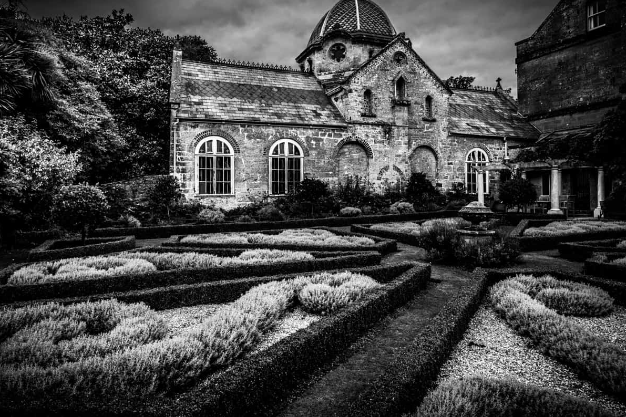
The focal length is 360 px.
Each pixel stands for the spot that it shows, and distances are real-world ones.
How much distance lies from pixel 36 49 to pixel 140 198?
6.83m

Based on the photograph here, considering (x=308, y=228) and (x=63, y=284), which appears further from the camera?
(x=308, y=228)

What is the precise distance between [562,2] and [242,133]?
73.8ft

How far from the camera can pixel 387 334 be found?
14.8 ft

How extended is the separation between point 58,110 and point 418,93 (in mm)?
18429

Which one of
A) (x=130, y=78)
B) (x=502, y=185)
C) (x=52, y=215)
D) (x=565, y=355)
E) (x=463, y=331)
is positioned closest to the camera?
(x=565, y=355)

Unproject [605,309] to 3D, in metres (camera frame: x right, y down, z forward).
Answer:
(4.10, 1.40, 5.14)

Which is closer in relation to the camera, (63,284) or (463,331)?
(463,331)

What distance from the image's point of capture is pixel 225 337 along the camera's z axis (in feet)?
12.9

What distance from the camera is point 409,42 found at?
66.8 ft

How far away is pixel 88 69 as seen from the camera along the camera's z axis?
712 inches

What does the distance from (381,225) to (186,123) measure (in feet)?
32.6

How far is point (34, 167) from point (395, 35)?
65.8 feet

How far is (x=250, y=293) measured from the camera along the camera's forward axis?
539 centimetres

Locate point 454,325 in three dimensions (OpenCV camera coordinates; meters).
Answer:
(1.58, 1.30, 4.08)

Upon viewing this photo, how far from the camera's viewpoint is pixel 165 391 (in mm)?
3158

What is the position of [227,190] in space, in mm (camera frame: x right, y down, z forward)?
(-4163, -912, 17156)

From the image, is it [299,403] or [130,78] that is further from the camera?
[130,78]

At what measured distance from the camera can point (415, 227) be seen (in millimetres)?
12749

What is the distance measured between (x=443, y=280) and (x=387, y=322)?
2.41 metres

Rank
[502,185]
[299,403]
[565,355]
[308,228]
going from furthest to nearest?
[502,185]
[308,228]
[565,355]
[299,403]

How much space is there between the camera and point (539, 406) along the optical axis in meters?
2.96

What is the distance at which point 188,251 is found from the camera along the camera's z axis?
8.19m
